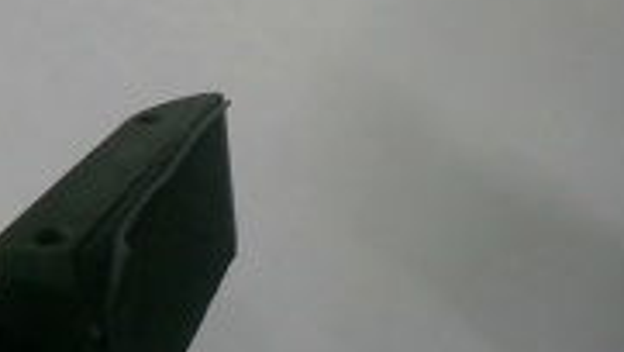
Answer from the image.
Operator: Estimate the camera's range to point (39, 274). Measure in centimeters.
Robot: 6.9
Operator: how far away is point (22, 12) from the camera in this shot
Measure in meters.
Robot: 0.188
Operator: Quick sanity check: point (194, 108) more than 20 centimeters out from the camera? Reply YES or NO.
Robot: NO.
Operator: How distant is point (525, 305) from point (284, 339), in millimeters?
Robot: 42
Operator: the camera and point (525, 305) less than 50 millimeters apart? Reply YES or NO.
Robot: NO.
